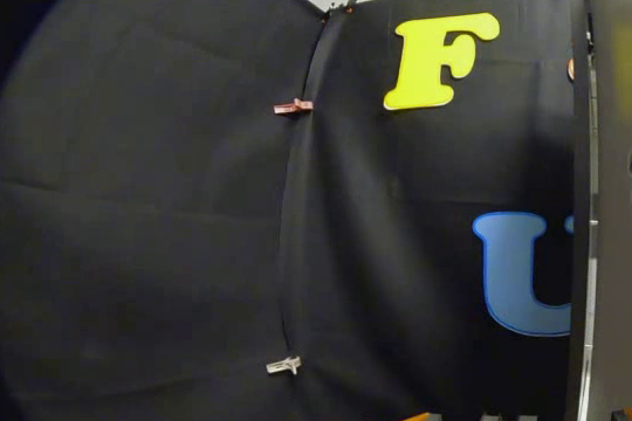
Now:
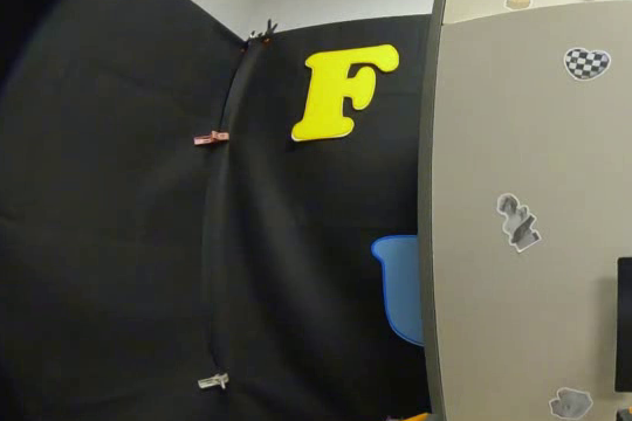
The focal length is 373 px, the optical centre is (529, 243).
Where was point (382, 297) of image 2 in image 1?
[481, 278]
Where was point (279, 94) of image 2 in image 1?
[366, 63]
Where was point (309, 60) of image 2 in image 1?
[400, 28]
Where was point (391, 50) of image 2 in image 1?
[490, 19]
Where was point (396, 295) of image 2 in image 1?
[497, 276]
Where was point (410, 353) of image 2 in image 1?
[507, 340]
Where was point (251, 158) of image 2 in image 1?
[336, 128]
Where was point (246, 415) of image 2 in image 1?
[317, 403]
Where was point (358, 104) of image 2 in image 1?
[457, 72]
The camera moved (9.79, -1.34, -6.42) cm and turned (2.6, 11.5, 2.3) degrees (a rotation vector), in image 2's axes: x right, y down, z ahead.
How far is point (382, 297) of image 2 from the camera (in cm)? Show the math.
Match in image 1: (481, 278)
Lens distortion: too large to triangulate
Depth ≈ 90.4 cm
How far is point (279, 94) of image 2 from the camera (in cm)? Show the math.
Match in image 1: (366, 63)
Lens distortion: too large to triangulate
Depth ≈ 81.4 cm
